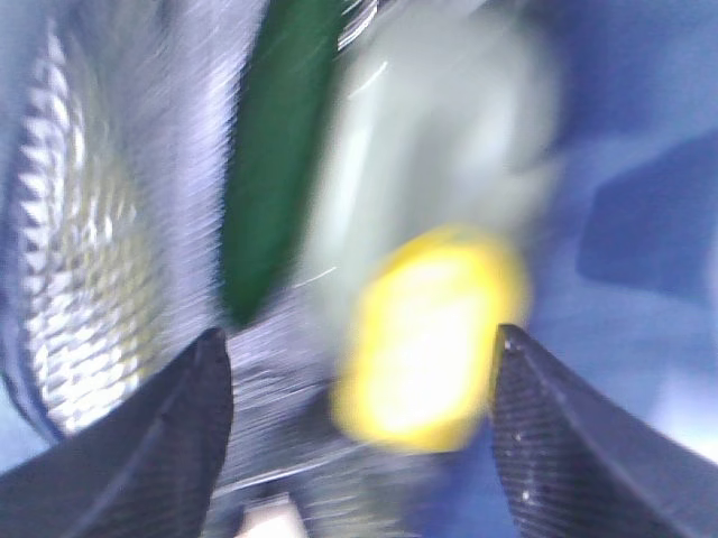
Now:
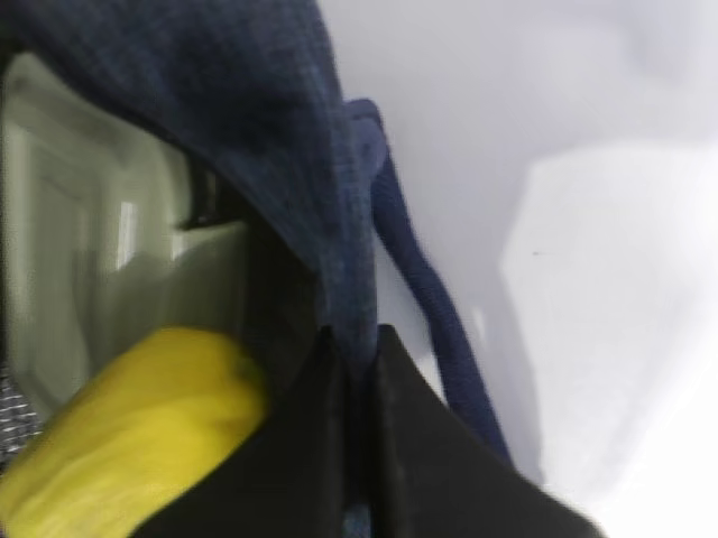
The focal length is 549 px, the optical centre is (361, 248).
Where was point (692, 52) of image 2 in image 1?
out of view
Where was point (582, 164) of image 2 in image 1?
out of view
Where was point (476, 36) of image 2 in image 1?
out of view
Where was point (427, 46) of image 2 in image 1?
out of view
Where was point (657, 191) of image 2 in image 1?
out of view
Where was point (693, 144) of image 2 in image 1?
out of view
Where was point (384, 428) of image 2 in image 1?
on the gripper
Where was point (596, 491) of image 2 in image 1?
out of view
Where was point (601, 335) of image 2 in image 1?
out of view
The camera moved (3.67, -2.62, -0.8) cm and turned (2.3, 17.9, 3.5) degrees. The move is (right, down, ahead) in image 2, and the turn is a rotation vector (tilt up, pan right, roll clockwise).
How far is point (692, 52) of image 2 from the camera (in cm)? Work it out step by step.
Same point in image 1: out of view, so can't triangulate
Estimated depth: about 13.0 cm
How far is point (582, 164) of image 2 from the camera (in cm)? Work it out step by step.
Same point in image 1: out of view, so can't triangulate
Estimated depth: about 14.9 cm
